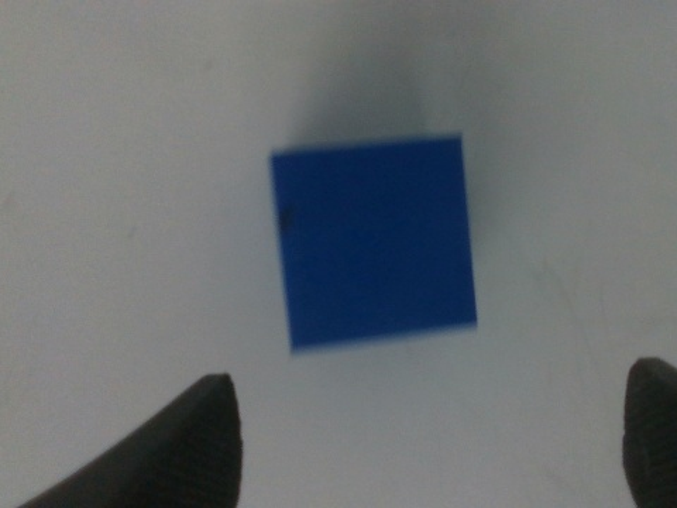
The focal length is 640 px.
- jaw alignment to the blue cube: 16 mm to the left, 23 mm up
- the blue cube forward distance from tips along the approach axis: 57 mm
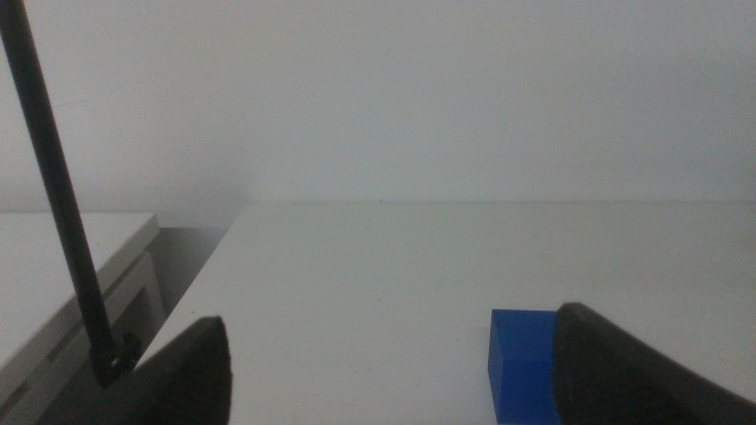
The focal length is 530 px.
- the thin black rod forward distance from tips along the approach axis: 304 mm
